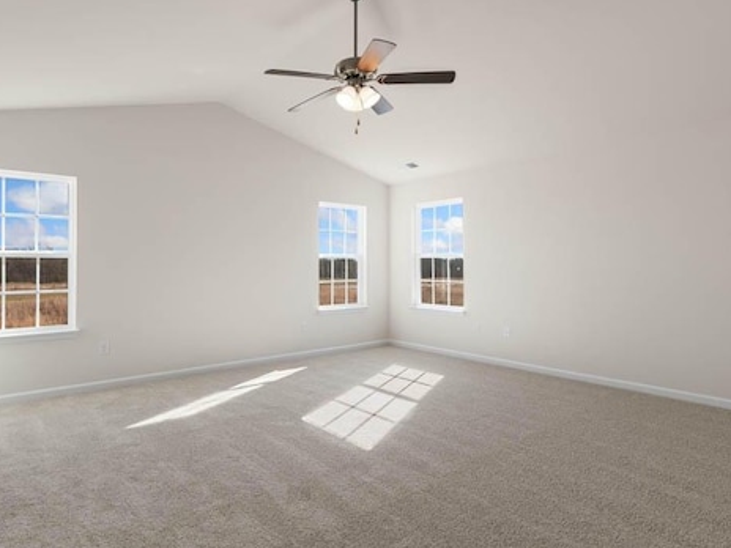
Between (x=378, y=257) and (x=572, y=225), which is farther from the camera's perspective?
(x=378, y=257)

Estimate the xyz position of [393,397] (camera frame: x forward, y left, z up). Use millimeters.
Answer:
(4747, -243, -1155)

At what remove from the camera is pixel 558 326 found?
228 inches

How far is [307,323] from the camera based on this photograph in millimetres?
6558

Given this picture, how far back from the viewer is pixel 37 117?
4311 mm

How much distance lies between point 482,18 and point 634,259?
116 inches

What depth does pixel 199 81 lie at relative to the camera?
14.9 feet

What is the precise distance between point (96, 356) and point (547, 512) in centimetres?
414

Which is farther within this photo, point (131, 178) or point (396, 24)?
point (131, 178)

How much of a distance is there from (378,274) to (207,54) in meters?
4.28

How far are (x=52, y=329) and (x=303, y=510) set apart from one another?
10.9 ft

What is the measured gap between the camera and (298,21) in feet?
11.7

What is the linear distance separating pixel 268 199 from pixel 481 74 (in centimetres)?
292

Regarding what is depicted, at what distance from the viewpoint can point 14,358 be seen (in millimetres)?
4236

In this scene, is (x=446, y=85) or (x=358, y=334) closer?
(x=446, y=85)

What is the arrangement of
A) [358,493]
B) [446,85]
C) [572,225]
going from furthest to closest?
1. [572,225]
2. [446,85]
3. [358,493]

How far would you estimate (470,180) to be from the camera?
6580 millimetres

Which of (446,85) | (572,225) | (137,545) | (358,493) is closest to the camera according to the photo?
(137,545)

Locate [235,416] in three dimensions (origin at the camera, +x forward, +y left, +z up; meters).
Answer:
(4.04, 1.07, -1.17)

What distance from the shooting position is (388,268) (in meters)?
7.63

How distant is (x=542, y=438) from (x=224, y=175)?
4.19 m

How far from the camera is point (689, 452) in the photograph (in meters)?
3.54

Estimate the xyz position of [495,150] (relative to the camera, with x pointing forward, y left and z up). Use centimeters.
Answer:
(587, -147, 142)
